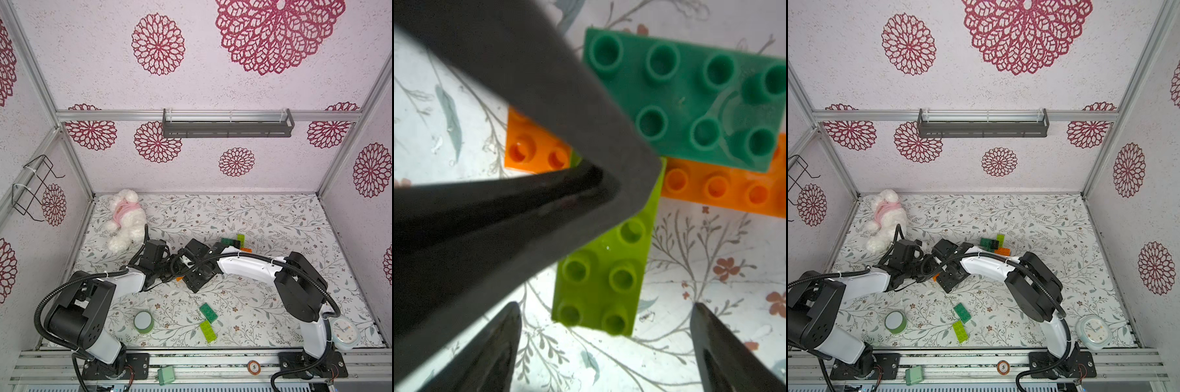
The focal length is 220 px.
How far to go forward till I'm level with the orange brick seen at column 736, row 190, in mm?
19
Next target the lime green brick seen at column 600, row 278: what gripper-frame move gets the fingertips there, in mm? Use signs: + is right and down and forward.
-2, -27, -6
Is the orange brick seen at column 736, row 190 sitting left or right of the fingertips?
right
